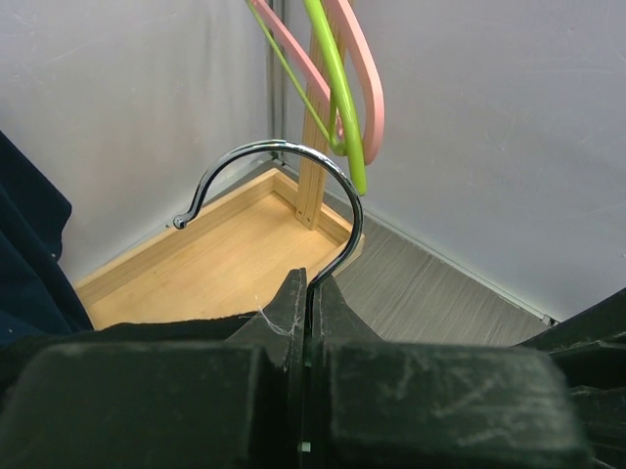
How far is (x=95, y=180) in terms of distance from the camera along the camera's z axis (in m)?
0.571

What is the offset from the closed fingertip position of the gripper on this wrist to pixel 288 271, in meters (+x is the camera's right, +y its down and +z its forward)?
(-0.040, 0.043, 0.506)

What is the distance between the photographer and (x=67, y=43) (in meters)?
0.449

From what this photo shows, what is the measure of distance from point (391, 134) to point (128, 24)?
0.432 m

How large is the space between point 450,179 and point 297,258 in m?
0.296

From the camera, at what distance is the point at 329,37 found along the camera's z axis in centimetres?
24.6

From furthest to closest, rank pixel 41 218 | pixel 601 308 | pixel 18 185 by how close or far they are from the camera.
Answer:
pixel 41 218
pixel 18 185
pixel 601 308

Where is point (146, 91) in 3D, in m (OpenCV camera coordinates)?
(-0.246, -0.214, 0.561)

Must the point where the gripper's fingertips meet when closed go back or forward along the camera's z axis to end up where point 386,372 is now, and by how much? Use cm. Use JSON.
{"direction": "back", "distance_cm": 11.7}

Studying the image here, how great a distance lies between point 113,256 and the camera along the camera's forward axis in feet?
2.197

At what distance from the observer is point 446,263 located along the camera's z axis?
0.694 m

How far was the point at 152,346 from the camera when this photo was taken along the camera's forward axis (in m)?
0.034

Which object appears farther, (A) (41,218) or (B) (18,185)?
(A) (41,218)

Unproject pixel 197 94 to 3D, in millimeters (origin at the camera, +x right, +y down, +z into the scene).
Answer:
(-194, -238, 639)

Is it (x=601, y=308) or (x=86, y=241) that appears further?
(x=86, y=241)

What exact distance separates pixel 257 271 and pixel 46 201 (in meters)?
0.315

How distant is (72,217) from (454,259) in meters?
0.651

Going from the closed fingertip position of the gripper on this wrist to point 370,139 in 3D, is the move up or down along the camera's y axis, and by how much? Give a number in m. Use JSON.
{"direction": "up", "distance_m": 0.081}

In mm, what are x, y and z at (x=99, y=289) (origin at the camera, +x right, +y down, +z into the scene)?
(-329, 83, 587)

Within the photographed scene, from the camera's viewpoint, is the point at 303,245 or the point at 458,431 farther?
the point at 303,245

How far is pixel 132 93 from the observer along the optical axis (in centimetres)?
54.7

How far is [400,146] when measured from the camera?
0.681 metres

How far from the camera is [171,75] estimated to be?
22.95 inches

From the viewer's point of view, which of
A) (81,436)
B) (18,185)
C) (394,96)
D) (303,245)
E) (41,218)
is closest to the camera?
(81,436)

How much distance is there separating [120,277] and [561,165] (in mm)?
680

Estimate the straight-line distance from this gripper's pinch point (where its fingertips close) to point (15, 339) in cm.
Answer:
27.6

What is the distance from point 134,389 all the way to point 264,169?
2.712ft
